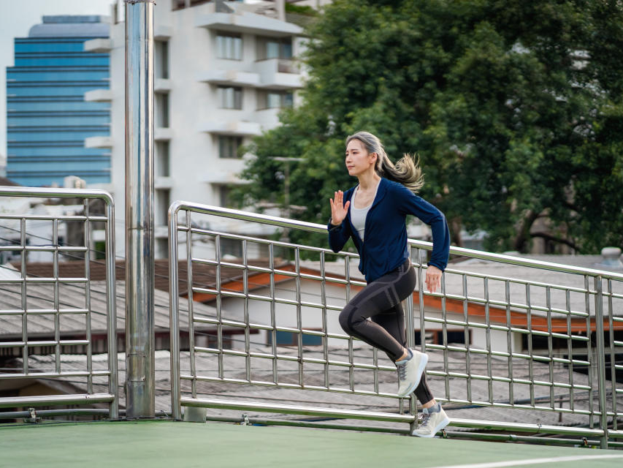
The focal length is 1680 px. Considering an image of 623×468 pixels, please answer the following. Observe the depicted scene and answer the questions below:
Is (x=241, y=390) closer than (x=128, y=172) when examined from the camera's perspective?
No

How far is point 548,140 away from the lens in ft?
141

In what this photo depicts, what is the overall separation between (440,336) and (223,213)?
84.1 feet

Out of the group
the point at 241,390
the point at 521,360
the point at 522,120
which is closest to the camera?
the point at 241,390

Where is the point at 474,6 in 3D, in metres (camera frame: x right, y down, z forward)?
(4.37, -6.08, 45.09)

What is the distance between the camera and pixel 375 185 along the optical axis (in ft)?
26.8

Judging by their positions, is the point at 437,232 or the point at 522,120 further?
the point at 522,120

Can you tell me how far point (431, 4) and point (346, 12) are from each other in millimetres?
3082

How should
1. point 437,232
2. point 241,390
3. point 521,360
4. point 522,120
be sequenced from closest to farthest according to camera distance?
1. point 437,232
2. point 241,390
3. point 521,360
4. point 522,120

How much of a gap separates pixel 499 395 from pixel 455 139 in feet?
69.8

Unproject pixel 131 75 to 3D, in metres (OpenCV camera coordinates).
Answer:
(-0.95, -0.84, 8.89)

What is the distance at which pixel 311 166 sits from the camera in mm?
47571

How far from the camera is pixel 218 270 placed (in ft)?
27.8

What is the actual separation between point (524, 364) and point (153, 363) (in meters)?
20.5

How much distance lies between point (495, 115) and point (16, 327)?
25197 millimetres

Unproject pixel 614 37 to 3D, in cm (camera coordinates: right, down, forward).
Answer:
(794, -513, 4404)

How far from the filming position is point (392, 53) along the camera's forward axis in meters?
45.1

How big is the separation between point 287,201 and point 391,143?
8261 millimetres

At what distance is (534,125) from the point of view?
43.3 metres

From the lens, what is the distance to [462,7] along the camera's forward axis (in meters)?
45.2

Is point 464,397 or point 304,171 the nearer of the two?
point 464,397

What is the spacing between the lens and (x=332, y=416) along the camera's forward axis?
29.8 feet

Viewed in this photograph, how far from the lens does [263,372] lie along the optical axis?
22803 mm
